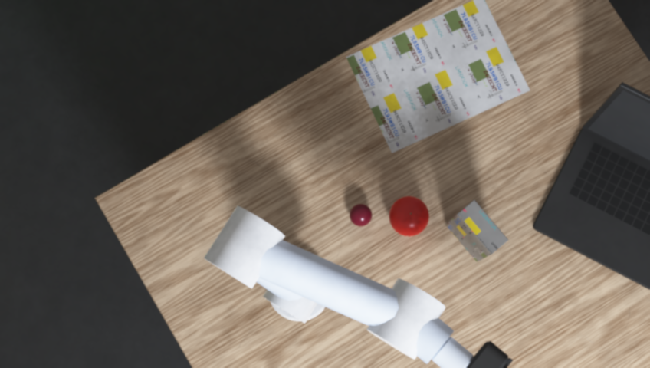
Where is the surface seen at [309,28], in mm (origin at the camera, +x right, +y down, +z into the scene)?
(-43, -429, 2790)

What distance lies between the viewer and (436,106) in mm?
1952

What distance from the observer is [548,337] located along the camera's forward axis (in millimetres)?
1884

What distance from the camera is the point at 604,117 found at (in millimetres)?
1862

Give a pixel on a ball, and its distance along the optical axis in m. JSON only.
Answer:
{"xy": [360, 215], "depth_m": 1.876}

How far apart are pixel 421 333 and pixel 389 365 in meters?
0.335

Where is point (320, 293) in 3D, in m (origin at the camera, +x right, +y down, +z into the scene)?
(-0.006, 0.167, 1.545)

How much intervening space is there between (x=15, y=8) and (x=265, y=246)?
5.233ft

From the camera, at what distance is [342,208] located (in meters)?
1.921

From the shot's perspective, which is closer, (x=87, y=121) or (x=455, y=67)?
(x=455, y=67)

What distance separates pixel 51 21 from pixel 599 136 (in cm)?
158.5

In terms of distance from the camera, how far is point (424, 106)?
195.2cm

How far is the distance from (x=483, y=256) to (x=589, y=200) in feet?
0.843

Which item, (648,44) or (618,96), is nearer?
(618,96)

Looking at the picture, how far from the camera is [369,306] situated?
155.4 cm

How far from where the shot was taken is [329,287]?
5.063ft

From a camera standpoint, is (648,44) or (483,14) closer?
(483,14)

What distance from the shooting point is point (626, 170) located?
6.304 ft
